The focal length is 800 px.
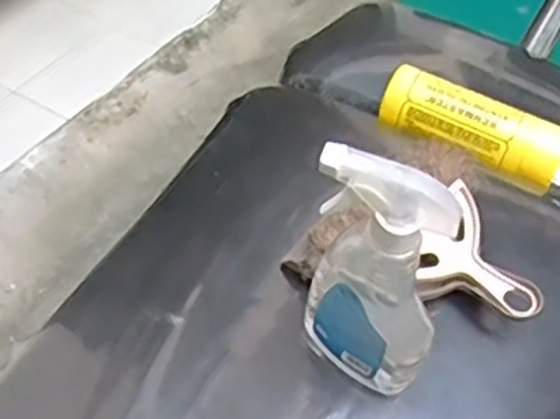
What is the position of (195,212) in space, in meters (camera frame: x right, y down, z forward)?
(-0.080, 0.003, 0.752)

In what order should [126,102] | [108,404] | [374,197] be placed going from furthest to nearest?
[126,102]
[108,404]
[374,197]

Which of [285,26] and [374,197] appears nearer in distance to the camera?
[374,197]

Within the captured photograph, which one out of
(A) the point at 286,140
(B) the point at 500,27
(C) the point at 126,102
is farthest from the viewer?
(B) the point at 500,27

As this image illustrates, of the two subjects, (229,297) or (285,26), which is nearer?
(229,297)

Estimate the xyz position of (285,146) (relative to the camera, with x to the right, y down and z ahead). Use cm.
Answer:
(0.5, -6.2, 78.2)

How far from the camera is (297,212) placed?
2.358ft

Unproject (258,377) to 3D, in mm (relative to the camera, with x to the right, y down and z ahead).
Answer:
(-17, 131, 623)

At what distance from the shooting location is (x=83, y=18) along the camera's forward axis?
7.720ft

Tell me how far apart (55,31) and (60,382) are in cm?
188.5

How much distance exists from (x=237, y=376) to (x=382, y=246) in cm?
19.1

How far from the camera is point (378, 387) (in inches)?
23.97

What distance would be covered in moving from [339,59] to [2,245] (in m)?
0.771

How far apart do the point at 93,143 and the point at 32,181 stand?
0.152m

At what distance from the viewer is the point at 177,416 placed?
598 millimetres

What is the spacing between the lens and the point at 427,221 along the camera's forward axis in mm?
477

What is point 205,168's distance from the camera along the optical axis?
788 millimetres

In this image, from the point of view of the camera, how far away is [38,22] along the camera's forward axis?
235.2 cm

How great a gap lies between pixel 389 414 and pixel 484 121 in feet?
1.132

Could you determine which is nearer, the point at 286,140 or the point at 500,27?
the point at 286,140

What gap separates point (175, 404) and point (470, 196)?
304 millimetres

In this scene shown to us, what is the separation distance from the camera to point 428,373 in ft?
2.054

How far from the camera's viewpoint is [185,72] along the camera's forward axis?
1.806 m
